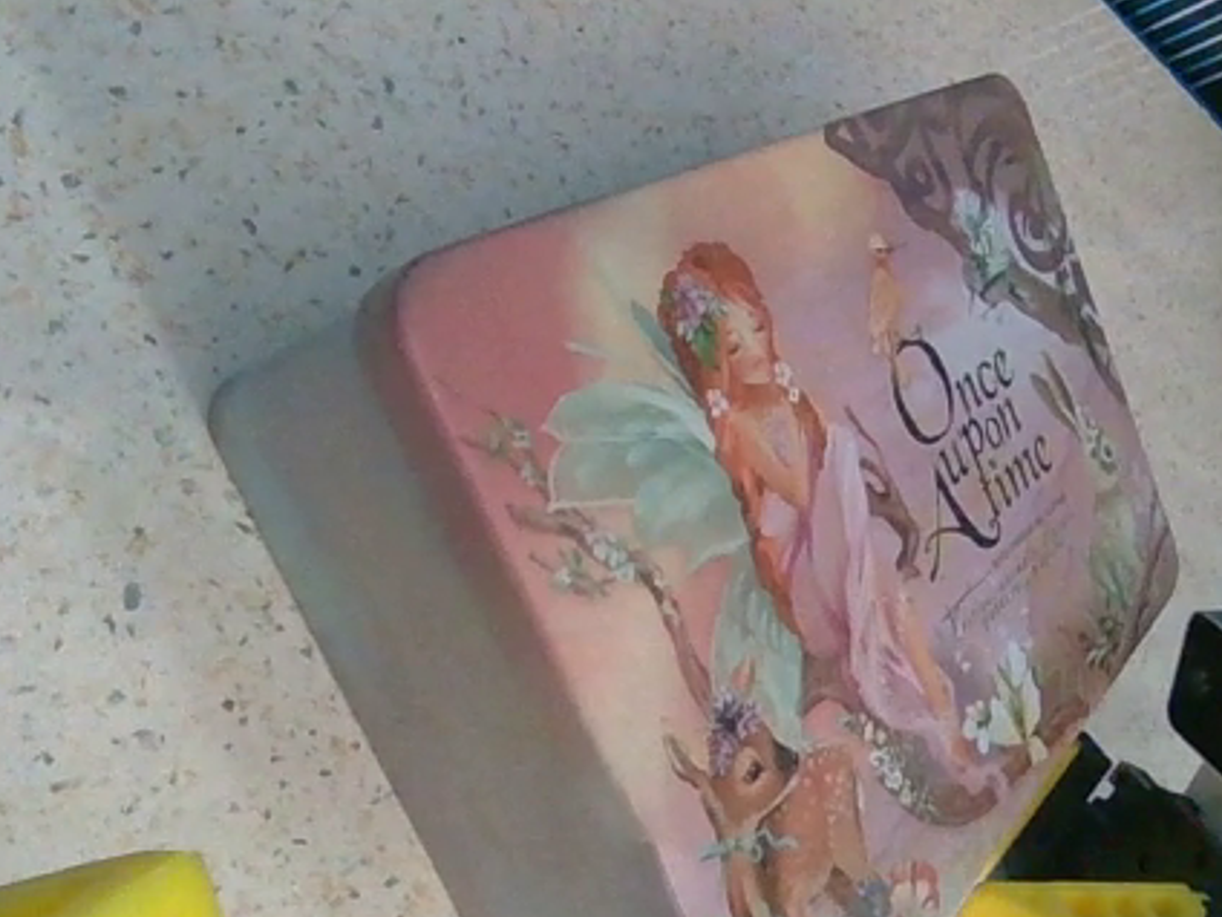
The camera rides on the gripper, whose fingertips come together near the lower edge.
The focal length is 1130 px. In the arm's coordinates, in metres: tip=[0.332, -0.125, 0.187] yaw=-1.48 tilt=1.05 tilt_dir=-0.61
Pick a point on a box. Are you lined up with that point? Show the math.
Box: pixel (756, 563)
Where the gripper would land if lowered straight down: (78, 843)
Gap right in the picture: about 0.092 m
Gap up in the picture: about 0.056 m
Picture right, in the arm's axes = (cos(yaw), sin(yaw)) = (cos(-1.48), sin(-1.48)) = (0.091, -0.996)
Picture up, in the arm's axes = (-sin(yaw), cos(yaw)) = (0.996, 0.091)
Move = gap right * picture right + gap up * picture up = 0.092 * (0.091, -0.996) + 0.056 * (0.996, 0.091) = (0.064, -0.087) m
New position = tip + move = (0.332, -0.125) + (0.064, -0.087) = (0.396, -0.212) m
Length of the move = sqrt(0.064^2 + (-0.087)^2) = 0.108 m
Lined up (within 0.02 m)? 0.108 >= 0.02, so no
